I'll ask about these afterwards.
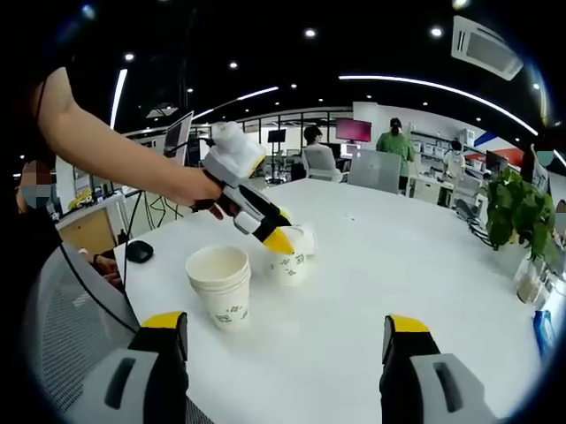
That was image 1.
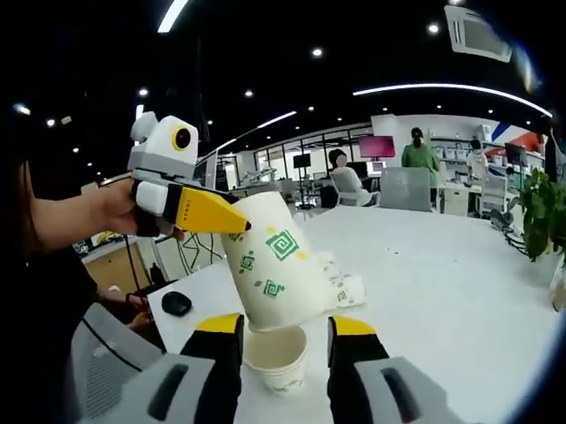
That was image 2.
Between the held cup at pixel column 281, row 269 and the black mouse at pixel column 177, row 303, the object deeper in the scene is the black mouse.
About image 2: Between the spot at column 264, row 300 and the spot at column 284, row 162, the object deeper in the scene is the spot at column 284, row 162.
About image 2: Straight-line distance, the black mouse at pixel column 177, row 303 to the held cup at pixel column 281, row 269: 40.4 cm.
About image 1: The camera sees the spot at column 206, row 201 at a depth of 27.2 cm.
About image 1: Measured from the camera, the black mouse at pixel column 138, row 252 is 35.6 cm away.
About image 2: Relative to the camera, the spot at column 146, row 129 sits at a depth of 14.1 cm.
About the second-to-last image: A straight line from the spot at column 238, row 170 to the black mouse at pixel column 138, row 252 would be 35.4 cm long.
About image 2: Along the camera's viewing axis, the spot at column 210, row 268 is 59.6 cm out.
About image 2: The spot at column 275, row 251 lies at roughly 10.9 cm from the camera.
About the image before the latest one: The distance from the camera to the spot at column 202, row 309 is 25.0 cm.
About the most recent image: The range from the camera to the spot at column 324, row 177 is 518.7 cm.
